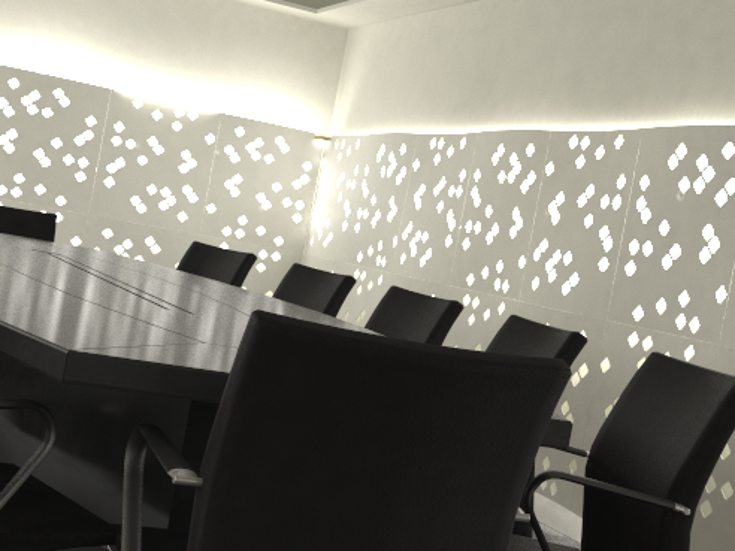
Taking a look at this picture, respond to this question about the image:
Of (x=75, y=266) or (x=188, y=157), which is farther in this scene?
(x=188, y=157)

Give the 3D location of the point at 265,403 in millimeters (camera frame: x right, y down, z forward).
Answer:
(-117, 146, 1507)

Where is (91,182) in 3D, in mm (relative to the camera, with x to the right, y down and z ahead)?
(-1406, -472, 6713)

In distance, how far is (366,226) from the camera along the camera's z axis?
255 inches

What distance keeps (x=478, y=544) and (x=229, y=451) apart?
36cm

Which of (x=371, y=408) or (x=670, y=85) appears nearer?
(x=371, y=408)

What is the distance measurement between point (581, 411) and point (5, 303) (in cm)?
278

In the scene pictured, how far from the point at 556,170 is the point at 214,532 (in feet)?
11.7

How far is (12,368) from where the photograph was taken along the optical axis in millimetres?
2578

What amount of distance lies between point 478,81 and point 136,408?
3.89m

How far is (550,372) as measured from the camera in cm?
160

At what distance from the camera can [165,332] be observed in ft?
6.89

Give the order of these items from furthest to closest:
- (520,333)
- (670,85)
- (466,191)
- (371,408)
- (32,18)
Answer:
1. (32,18)
2. (466,191)
3. (670,85)
4. (520,333)
5. (371,408)

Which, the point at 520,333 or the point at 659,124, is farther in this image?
the point at 659,124

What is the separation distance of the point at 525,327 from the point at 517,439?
4.76ft

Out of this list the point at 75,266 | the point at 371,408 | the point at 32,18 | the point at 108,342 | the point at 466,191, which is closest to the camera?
the point at 371,408

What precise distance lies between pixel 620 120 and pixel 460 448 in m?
3.28

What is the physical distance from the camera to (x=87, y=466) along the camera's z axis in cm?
222

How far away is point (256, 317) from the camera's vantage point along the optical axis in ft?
4.84

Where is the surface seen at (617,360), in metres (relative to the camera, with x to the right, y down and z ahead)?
(0.82, 0.28, 4.37)

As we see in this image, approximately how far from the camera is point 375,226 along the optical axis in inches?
251

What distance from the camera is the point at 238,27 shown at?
708cm

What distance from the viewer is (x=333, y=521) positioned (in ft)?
5.13
